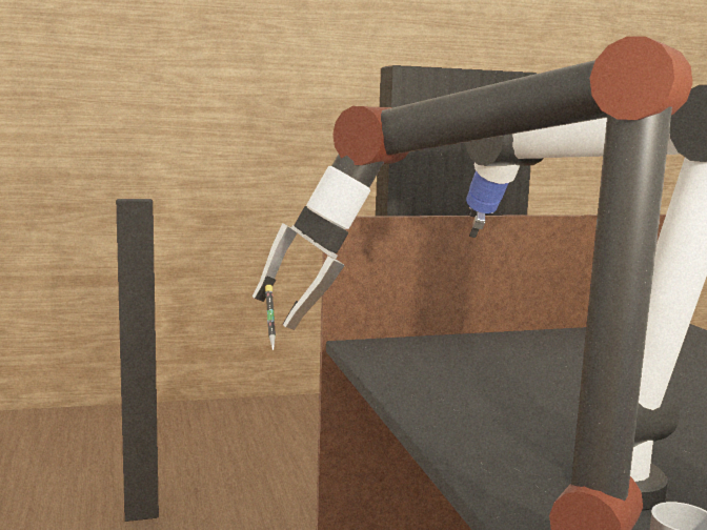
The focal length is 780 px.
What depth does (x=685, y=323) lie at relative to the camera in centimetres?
107.3

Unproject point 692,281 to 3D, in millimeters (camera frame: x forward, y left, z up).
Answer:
(1043, -456, -22)

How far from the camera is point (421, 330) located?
6.527ft

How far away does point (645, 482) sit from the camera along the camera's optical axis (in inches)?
45.11

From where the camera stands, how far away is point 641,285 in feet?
2.75

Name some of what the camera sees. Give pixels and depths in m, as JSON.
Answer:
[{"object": "pen", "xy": [270, 313], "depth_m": 1.159}]

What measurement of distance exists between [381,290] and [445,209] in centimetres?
26.8

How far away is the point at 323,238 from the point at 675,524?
0.59m

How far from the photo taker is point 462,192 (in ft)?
6.53

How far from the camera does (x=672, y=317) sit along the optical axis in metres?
1.06

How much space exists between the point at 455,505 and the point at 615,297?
1.598ft

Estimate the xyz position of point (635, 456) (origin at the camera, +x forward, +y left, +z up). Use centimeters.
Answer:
(114.0, -41.5, -28.1)

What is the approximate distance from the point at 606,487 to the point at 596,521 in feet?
0.13

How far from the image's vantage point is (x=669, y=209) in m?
1.05

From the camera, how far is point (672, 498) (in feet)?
3.84
